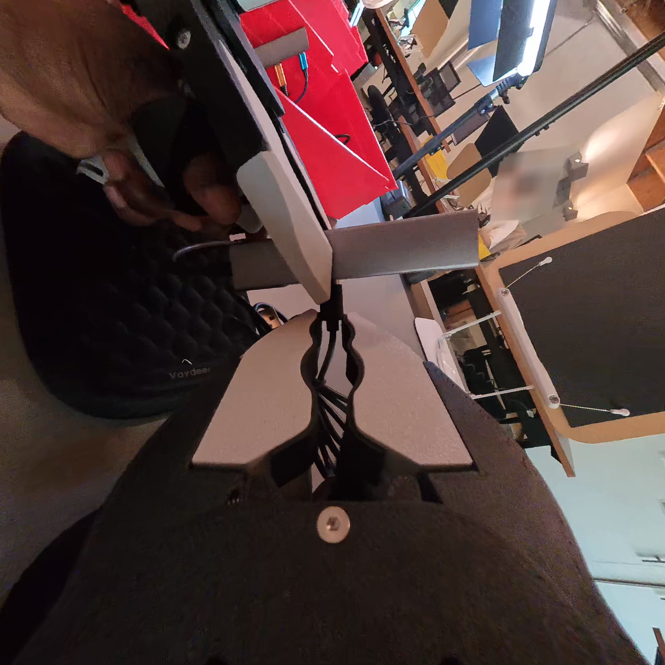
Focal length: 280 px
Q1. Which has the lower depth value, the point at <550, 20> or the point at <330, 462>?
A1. The point at <330, 462>.

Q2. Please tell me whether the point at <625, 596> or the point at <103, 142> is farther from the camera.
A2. The point at <625, 596>.

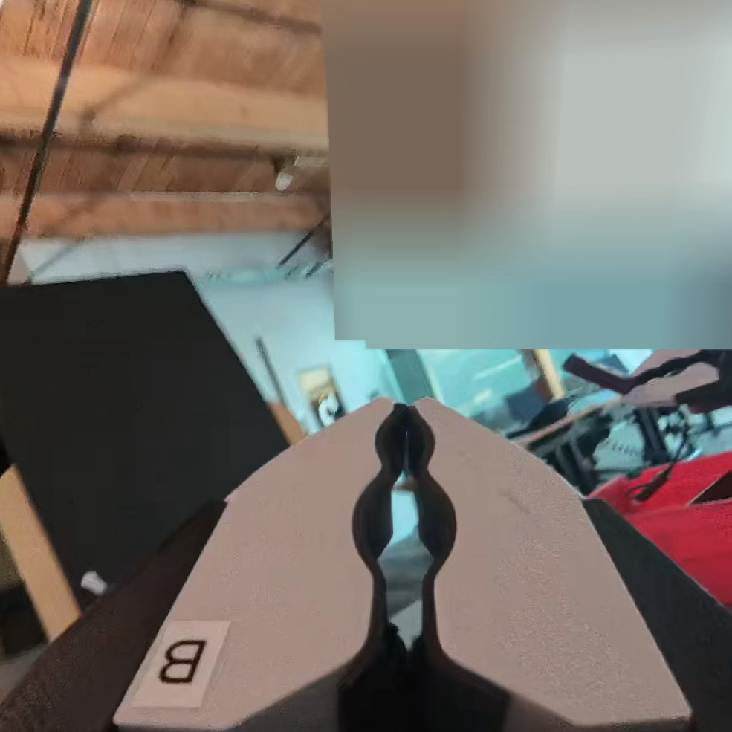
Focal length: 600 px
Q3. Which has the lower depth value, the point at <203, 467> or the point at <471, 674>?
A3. The point at <471, 674>.

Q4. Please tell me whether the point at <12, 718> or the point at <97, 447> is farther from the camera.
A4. The point at <97, 447>.

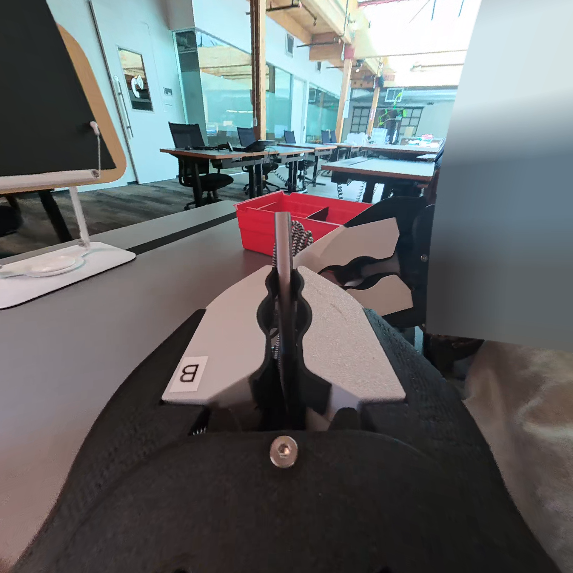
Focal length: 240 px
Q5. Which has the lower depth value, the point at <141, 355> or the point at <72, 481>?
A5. The point at <72, 481>.

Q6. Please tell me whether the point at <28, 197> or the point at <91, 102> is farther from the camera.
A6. The point at <28, 197>.

